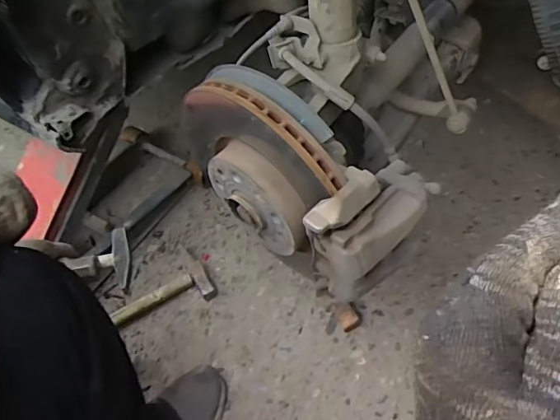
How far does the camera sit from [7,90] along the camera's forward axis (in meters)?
0.632

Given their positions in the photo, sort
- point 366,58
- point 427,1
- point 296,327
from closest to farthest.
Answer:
1. point 366,58
2. point 427,1
3. point 296,327

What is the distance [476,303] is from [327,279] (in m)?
0.394

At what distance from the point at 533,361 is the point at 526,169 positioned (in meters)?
0.944

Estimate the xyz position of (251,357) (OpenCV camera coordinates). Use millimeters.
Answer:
(-49, 260, 861)

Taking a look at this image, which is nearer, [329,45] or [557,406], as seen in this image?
[557,406]

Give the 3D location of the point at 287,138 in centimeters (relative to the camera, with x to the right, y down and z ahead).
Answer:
(0.7, -6.9, 47.5)

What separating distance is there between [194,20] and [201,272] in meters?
0.453

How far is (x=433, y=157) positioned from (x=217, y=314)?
592mm

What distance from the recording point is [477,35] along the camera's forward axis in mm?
765

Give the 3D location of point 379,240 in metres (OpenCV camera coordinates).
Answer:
(0.106, 0.032, 0.510)

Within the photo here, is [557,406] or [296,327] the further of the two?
[296,327]

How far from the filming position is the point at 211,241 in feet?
3.265

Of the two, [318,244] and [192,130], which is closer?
[318,244]

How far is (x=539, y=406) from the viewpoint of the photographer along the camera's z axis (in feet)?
0.584

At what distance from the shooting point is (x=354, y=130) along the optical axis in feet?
2.066

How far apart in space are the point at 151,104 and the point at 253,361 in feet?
2.030

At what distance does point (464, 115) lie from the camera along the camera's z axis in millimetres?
657

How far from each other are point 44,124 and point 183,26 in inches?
10.02

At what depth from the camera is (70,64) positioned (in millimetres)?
659

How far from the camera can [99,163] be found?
82.3 centimetres

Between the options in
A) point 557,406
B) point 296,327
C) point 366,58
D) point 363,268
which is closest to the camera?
point 557,406

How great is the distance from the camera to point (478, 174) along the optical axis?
1041 millimetres
